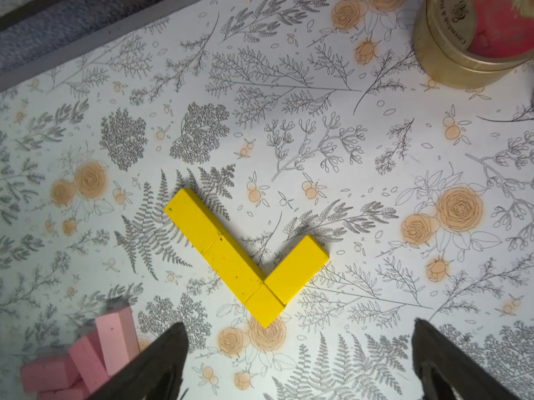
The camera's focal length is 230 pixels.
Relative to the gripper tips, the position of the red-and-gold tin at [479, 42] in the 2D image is higher.
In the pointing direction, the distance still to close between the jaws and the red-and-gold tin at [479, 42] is 14.2 centimeters.
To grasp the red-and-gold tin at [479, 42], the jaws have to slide right.
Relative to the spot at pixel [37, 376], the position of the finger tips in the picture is higher.
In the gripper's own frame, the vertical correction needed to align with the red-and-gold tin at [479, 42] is 11.3 centimeters up.
